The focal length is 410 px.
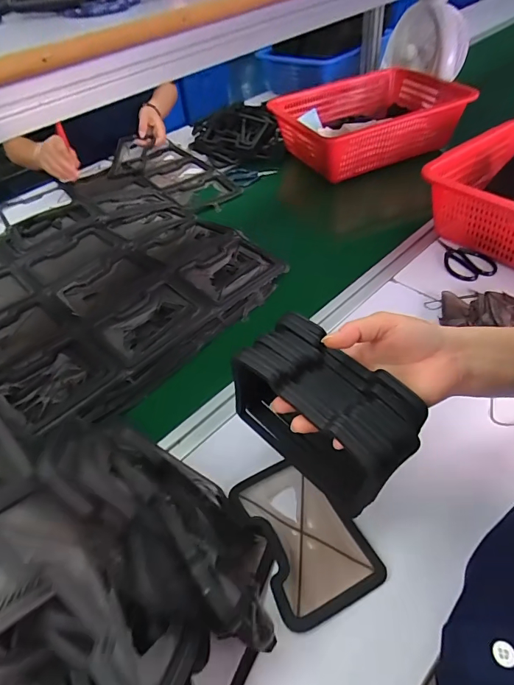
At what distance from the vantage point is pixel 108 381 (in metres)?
0.534

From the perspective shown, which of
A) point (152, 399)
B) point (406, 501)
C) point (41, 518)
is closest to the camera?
point (41, 518)

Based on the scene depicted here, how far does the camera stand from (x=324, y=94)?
0.957m

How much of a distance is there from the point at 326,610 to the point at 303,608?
0.020 m

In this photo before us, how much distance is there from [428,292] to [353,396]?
381 millimetres

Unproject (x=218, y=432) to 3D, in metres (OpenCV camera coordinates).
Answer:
(-0.045, 0.105, 0.477)

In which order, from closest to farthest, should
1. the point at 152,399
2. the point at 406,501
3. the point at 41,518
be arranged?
the point at 41,518 → the point at 406,501 → the point at 152,399

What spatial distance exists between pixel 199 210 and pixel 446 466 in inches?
26.45

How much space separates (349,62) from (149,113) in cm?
60.1

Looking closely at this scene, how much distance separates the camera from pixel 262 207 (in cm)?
91.5

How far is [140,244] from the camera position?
28.87 inches

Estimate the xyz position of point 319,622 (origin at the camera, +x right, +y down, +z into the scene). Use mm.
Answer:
(55, 244, 357)

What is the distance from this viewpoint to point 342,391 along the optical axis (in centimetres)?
32.5

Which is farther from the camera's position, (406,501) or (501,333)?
(406,501)

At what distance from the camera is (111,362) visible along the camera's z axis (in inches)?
22.12

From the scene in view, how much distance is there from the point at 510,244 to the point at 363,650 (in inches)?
22.22

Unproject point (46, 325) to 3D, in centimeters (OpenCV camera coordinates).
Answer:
(-31.1, -2.4, 60.4)

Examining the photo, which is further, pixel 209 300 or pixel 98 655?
pixel 209 300

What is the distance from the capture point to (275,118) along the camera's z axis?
968mm

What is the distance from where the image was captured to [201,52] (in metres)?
0.436

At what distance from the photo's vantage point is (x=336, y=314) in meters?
0.612

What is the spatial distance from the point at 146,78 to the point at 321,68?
974 mm

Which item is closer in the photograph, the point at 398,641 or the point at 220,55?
the point at 398,641
